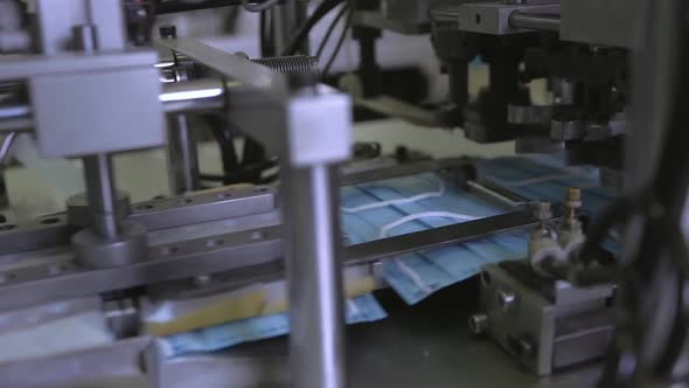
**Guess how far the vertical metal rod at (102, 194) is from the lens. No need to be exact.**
Somewhere near 74 cm.

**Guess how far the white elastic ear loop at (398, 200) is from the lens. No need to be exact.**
Somewhere near 92 cm.

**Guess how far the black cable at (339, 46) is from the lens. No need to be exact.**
Somewhere near 124 cm.

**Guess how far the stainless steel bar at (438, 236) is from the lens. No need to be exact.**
Somewhere near 82 cm.

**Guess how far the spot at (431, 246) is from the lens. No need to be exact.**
Somewhere near 81 cm.

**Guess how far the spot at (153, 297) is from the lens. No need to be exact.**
Somewhere near 74 cm.

